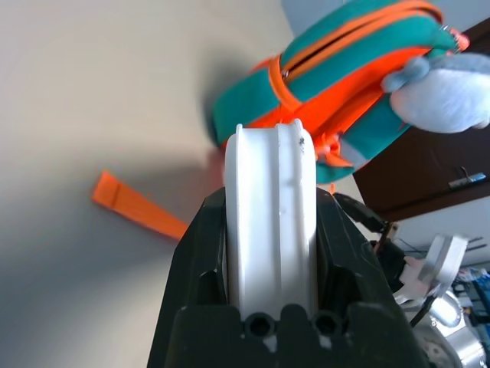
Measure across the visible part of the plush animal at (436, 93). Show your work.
Actual size ≈ 6.5 cm
Opposite edges: (436, 57), (436, 132)
Size in the image = 132 − 57 = 75 px
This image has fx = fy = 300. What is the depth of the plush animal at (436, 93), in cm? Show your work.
Depth = focal length × actual size ÷ size in the image = 300 × 6.5 ÷ 75 = 26.0 cm
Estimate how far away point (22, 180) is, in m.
0.186
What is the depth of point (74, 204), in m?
0.206
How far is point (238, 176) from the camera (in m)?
0.099
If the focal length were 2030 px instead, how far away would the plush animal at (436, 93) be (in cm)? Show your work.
Depth = focal length × actual size ÷ size in the image = 2030 × 6.5 ÷ 75 = 175.9 cm
